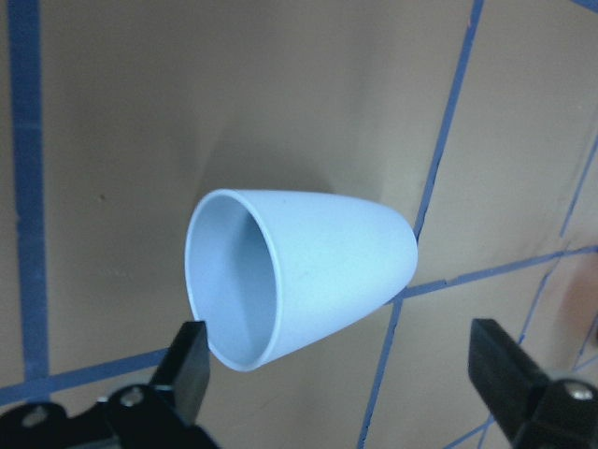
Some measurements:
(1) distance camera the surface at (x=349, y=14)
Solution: Estimated at 22.2 cm.
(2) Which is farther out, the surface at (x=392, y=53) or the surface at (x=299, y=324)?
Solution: I'd go with the surface at (x=392, y=53).
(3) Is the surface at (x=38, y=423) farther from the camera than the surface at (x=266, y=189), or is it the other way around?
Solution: The surface at (x=266, y=189).
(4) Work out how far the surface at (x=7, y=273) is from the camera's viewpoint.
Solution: Approximately 17.5 cm.
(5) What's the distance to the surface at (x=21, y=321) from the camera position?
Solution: Approximately 18.5 cm.
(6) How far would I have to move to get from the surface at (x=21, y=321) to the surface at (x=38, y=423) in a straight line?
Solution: Roughly 11.5 cm.
